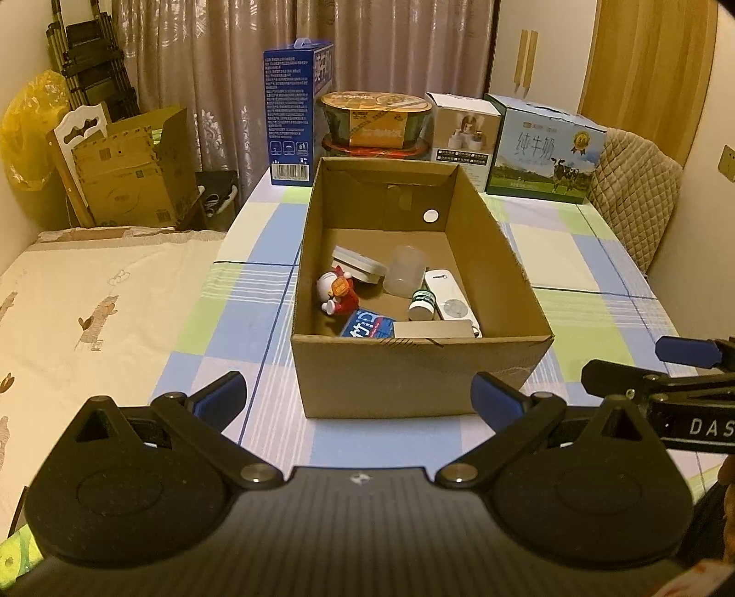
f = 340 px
I need to know if point <494, 279> is closer than 20 centimeters to the camera. Return a boolean.
Answer:
False
How far back from the lens is point <279, 207>? I need it in centimeters.
Answer:
61.0
how far away is point <384, 250> from point <167, 168>
I need it in centimeters.
Answer:
91.5
Quick one: depth of point <342, 63>? I need it in centimeters.
Answer:
129.8
How far does the camera sit from point <167, 168>? I need it in centimeters.
Answer:
99.5
What's the distance to point <499, 31> from the camera position? I need it in centimeters.
Answer:
107.0
